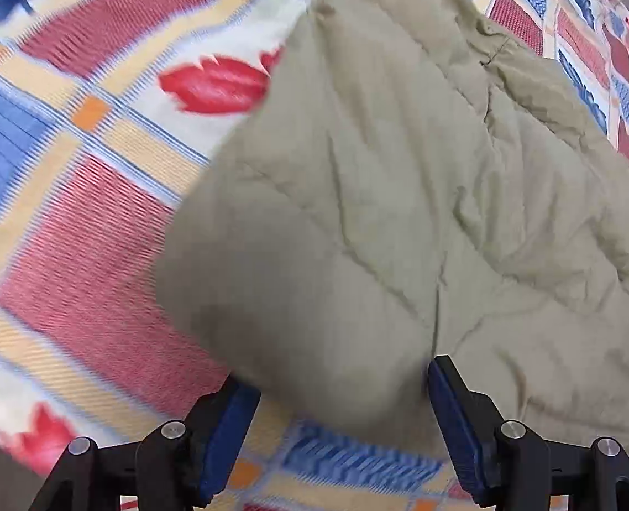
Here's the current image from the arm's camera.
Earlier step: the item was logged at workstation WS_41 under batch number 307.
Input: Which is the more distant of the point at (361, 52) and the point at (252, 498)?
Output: point at (361, 52)
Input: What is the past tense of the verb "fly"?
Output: Flew
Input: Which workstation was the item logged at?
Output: It was logged at workstation WS_41.
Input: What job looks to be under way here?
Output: It looks like the padded fabric item is being handled, perhaps to pick it up or fold it.
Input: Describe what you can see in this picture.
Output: A padded, khaki-green piece of fabric lies on a colorful patchwork-patterned cloth, with two black and blue gripper fingers at the bottom edge.
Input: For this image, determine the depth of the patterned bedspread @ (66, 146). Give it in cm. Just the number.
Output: 13.5
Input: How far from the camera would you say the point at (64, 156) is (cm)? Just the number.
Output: 13.5
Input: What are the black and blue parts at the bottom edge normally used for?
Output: Gripping and holding things
